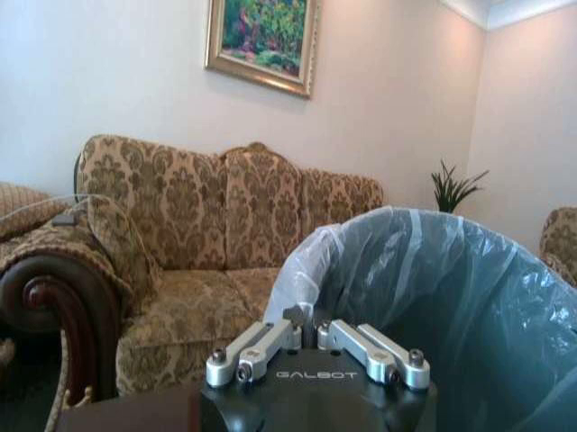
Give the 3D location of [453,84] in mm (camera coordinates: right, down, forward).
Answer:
(1681, -1048, 3053)

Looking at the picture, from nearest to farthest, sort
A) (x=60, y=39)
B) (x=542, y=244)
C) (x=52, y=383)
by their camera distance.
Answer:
(x=52, y=383) < (x=60, y=39) < (x=542, y=244)

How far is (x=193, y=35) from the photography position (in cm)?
183.8

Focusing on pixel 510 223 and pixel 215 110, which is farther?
pixel 510 223

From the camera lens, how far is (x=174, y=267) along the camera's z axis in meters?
1.57

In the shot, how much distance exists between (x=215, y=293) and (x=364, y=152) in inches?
68.45

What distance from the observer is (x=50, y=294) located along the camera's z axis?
0.90 meters

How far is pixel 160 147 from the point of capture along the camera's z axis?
1.59 m

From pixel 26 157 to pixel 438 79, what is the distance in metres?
3.30

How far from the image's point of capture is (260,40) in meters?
2.03

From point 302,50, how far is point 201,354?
1.76m

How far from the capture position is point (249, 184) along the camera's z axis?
181.6 cm

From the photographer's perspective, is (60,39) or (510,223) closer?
(60,39)

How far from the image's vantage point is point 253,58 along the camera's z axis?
202.8 centimetres

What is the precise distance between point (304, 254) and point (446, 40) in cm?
337.3

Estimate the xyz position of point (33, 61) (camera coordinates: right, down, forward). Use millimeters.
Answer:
(-1335, -600, 1495)

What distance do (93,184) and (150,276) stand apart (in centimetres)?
52.7

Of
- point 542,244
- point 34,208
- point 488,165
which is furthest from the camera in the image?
point 488,165

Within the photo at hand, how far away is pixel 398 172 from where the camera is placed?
110.67 inches

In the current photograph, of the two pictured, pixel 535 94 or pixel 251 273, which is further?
pixel 535 94

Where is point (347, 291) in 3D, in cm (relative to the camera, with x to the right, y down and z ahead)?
(5.1, 5.2, 27.2)

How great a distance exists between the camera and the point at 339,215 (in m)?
2.00

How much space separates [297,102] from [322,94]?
0.23m
